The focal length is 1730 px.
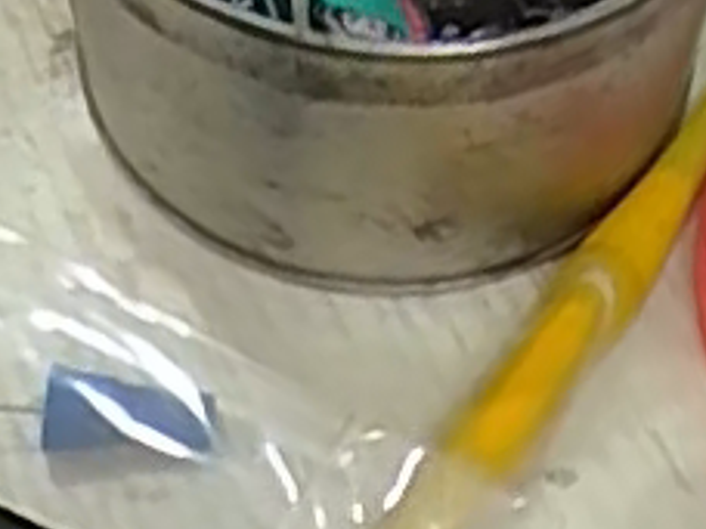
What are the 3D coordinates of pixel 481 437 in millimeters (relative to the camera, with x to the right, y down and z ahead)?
(17, 22, 228)

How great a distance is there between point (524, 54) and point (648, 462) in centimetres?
6.7

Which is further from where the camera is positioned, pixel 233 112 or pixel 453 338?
pixel 453 338

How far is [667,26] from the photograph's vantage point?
0.21 metres

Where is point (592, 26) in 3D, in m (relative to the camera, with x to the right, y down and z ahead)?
(0.028, -0.028, 0.201)

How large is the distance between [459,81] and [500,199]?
0.03 meters

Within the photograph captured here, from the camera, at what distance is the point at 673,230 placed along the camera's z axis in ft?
0.82

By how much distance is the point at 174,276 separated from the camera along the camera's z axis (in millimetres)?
247

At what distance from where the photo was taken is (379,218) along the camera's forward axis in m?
0.23

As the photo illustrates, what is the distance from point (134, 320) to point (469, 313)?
4.7 centimetres

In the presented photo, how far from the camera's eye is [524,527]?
228mm

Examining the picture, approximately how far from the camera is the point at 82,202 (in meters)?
0.25

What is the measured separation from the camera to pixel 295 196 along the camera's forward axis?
22.8 cm

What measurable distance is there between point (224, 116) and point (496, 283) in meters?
0.05

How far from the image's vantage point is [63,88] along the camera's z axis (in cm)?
26.5

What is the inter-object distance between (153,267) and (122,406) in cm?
2.5

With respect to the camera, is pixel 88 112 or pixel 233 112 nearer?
pixel 233 112

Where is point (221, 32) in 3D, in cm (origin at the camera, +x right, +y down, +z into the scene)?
(-1.5, -2.7, 20.2)

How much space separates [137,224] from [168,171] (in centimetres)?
1.5

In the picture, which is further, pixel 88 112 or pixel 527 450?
pixel 88 112

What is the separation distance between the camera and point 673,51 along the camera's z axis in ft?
0.74
